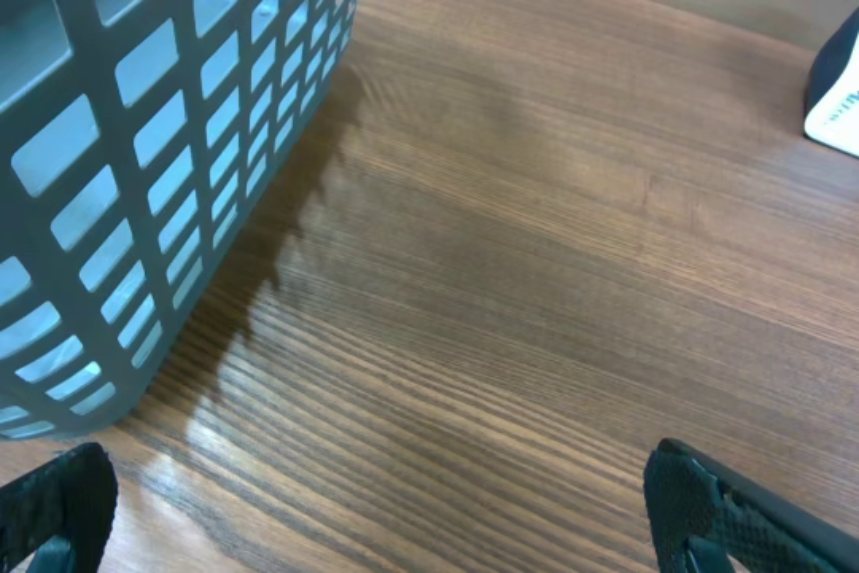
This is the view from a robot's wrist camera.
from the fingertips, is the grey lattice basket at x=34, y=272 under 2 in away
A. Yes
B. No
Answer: B. No
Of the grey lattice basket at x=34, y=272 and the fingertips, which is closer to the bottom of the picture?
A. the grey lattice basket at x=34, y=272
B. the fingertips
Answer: B. the fingertips
